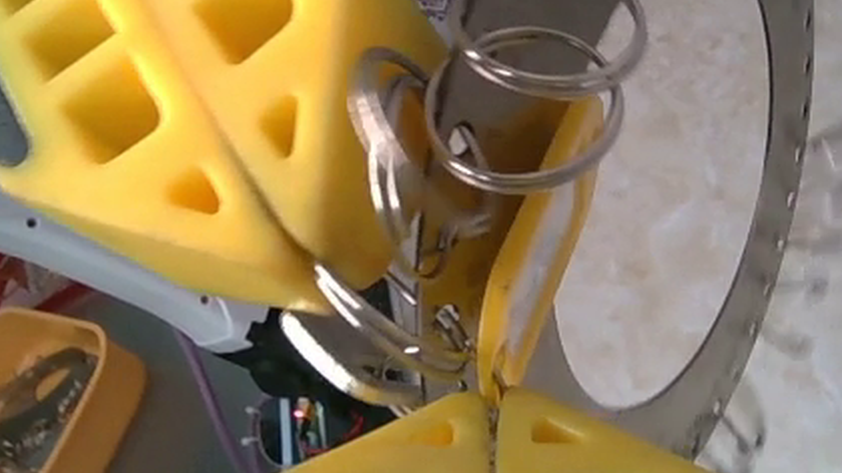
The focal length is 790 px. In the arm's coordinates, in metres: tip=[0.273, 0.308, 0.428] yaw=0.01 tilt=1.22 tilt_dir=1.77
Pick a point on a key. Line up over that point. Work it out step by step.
Key: pixel (542, 229)
Where the gripper would land: below the picture
Offset right in the picture ≈ 0.006 m
Offset up in the picture ≈ 0.028 m
Picture right, in the arm's axes = (cos(yaw), sin(yaw)) = (cos(0.01), sin(0.01)) = (1.000, 0.010)
Picture up, in the arm's axes = (-sin(yaw), cos(yaw)) = (-0.010, 1.000)
Move = offset right × picture right + offset up × picture up = 0.006 × (1.000, 0.010) + 0.028 × (-0.010, 1.000) = (0.006, 0.028) m
New position = tip + move = (0.273, 0.308) + (0.006, 0.028) = (0.279, 0.336) m
Length of the move = √(0.006² + 0.028²) = 0.029 m
Lined up to begin with (within 0.02 m)? 0.029 ≥ 0.02, so no
